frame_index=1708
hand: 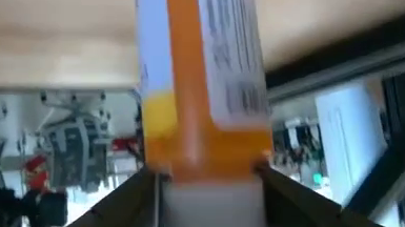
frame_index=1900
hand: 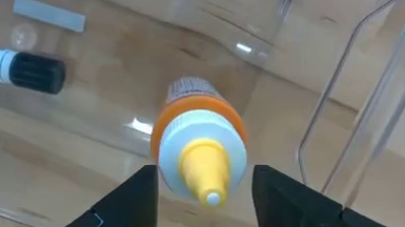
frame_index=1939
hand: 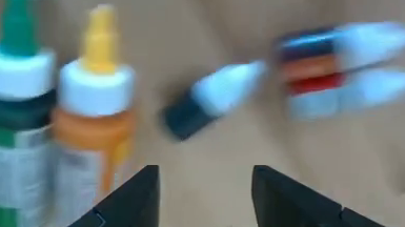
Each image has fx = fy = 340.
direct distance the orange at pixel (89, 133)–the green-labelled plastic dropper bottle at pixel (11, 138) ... 1.3 inches
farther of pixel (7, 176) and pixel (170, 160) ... pixel (170, 160)
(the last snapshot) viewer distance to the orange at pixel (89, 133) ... 5.6 inches
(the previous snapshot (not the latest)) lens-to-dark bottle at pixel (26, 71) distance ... 6.7 inches
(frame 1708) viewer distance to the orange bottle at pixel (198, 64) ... 3.6 inches
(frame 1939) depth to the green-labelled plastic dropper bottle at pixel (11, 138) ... 5.6 inches
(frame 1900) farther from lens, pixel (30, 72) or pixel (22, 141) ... pixel (22, 141)
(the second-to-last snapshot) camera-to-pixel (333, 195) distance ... 8.7 inches
